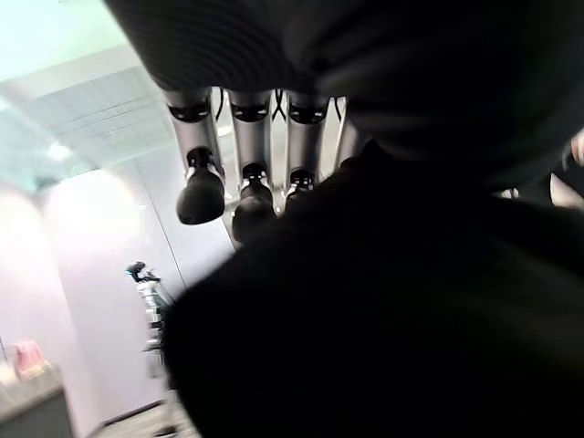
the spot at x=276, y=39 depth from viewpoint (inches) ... 2.6
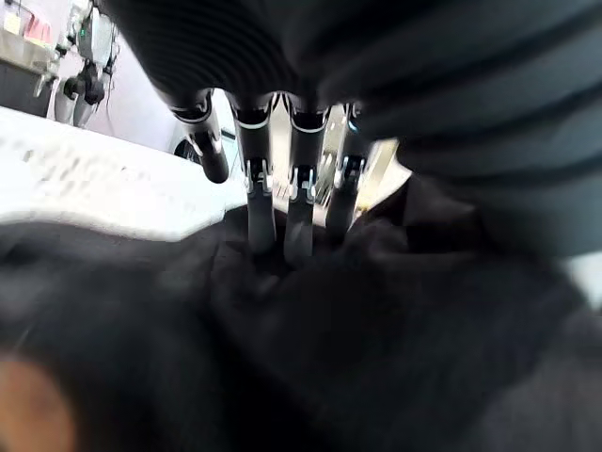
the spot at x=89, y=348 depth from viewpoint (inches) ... 3.2
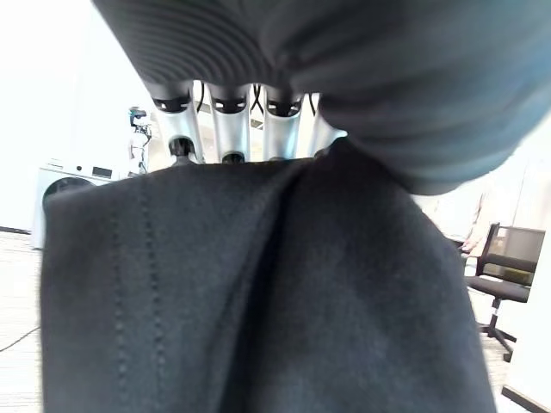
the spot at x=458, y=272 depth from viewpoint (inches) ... 2.5
